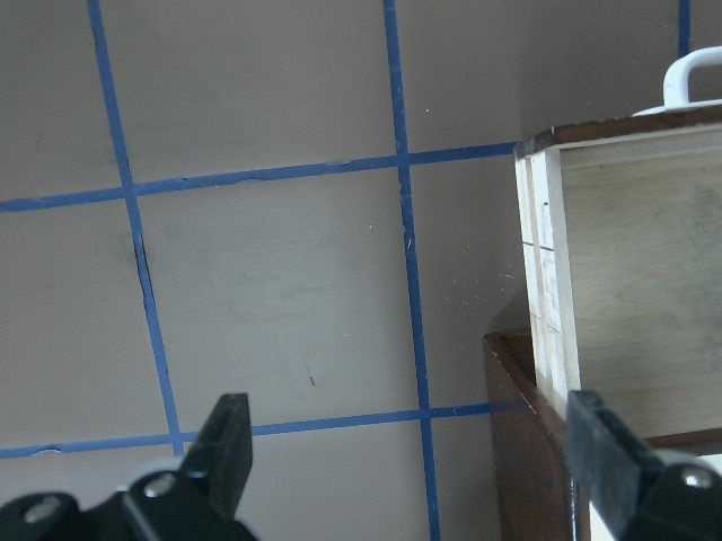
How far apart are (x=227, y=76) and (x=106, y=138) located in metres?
0.116

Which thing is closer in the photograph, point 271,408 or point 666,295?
point 666,295

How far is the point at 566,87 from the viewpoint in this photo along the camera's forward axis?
1.434ft

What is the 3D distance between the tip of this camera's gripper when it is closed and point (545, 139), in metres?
0.180

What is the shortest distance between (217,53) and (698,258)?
38.9 centimetres

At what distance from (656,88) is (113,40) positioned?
44.9 cm

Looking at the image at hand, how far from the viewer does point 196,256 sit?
46.4 cm

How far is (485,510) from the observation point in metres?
0.512

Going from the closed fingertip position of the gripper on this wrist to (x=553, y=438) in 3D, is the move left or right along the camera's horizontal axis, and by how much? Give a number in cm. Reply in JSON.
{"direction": "right", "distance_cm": 9.1}

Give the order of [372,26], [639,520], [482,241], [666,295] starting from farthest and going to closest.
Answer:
1. [482,241]
2. [372,26]
3. [666,295]
4. [639,520]

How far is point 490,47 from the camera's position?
1.415ft

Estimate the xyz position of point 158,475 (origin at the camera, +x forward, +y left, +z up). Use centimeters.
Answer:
(10.1, 4.1, -4.0)

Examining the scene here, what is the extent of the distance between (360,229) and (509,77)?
0.580ft

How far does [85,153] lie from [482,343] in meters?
0.383

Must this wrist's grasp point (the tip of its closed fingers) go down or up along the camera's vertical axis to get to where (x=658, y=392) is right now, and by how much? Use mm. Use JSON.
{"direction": "down", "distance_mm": 44}

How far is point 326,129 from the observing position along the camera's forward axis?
44.4 cm

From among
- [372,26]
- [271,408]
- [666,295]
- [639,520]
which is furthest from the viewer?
[271,408]

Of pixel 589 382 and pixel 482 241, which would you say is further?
pixel 482 241

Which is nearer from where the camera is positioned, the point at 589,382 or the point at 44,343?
the point at 589,382

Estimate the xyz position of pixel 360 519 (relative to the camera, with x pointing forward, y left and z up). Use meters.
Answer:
(0.514, 0.009, -0.244)

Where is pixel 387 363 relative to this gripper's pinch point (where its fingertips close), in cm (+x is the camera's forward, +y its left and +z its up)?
(32.4, -0.4, -4.8)

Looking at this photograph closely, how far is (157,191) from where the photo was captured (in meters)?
0.453

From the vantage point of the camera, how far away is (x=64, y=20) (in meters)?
0.427

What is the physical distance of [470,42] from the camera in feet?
1.412

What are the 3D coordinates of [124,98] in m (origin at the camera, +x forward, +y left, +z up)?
(0.439, 0.204, 0.142)

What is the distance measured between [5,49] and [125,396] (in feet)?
1.030

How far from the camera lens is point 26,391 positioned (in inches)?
19.24
